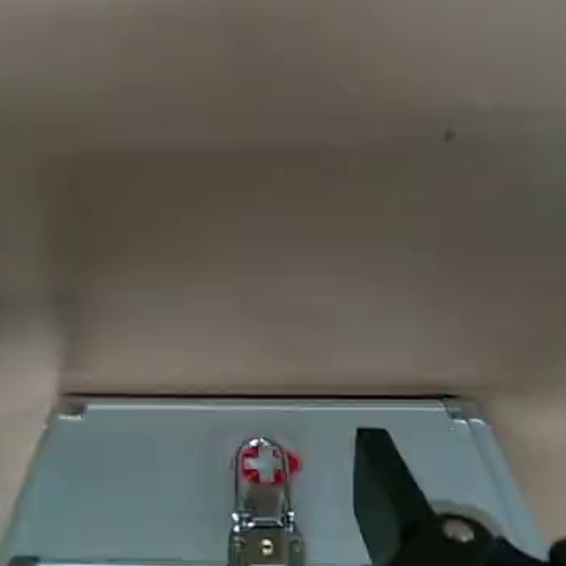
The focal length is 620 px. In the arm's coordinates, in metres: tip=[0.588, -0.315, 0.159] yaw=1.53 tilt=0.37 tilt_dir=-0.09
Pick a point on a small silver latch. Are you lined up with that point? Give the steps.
Small silver latch: pixel (265, 541)
Going straight down, the gripper lands at: (205, 182)
Offset right in the picture ≈ 0.029 m
Offset up in the picture ≈ -0.125 m
Picture right, in the arm's axes = (cos(yaw), sin(yaw)) = (cos(1.53), sin(1.53)) = (0.041, 0.999)
Picture up, in the arm's axes = (-sin(yaw), cos(yaw)) = (-0.999, 0.041)
Move = offset right × picture right + offset up × picture up = 0.029 × (0.041, 0.999) + (-0.125) × (-0.999, 0.041) = (0.126, 0.024) m
Goal = tip + move = (0.588, -0.315) + (0.126, 0.024) = (0.714, -0.291) m
Length of the move = √(0.126² + 0.024²) = 0.128 m
Lined up (within 0.02 m)? 0.128 ≥ 0.02, so no
